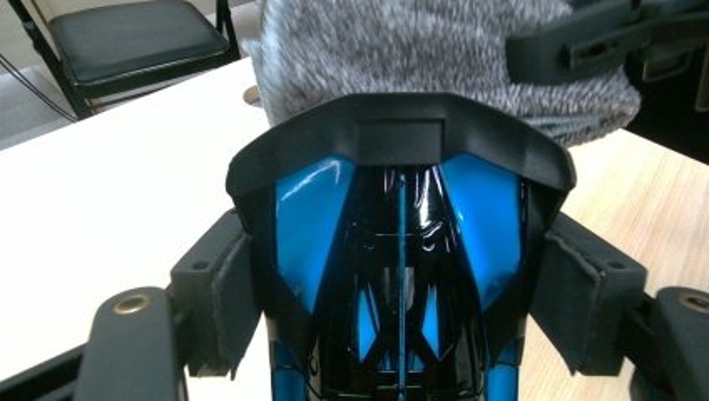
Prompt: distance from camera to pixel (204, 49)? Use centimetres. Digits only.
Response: 96.4

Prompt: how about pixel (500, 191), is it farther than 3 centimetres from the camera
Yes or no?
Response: yes

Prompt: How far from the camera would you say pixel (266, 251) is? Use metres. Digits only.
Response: 0.075

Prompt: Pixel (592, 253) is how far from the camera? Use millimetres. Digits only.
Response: 64

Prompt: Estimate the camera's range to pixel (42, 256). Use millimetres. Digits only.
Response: 257

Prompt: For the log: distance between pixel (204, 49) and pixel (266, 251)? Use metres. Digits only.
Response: 1.053

